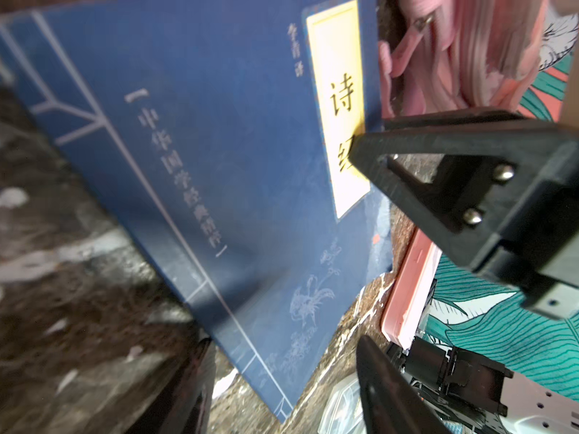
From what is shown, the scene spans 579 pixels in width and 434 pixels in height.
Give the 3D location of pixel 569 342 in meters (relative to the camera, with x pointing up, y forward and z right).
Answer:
(-0.252, 0.547, 0.602)

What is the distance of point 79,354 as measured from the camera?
66 mm

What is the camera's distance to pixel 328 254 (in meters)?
0.144

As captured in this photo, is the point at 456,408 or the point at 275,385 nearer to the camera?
the point at 275,385

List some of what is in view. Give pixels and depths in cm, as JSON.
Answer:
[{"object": "blue book", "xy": [207, 169], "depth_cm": 7.5}]

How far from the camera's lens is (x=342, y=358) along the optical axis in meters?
0.238

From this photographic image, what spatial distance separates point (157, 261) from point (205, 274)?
0.057 ft

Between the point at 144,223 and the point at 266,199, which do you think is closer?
the point at 144,223

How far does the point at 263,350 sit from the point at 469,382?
0.403 meters

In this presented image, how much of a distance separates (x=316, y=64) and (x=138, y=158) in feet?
0.240

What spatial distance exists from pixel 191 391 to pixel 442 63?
0.227 meters

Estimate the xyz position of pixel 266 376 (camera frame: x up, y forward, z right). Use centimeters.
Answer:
(-7.6, 12.7, -1.2)

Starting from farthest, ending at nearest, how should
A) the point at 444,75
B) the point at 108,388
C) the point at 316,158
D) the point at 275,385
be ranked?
the point at 444,75, the point at 275,385, the point at 316,158, the point at 108,388

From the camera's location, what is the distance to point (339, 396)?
8.87 inches

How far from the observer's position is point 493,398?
1.130 feet

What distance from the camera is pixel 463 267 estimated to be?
0.121 metres

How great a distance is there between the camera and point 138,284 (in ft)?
0.243

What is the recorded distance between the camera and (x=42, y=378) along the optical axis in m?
0.062
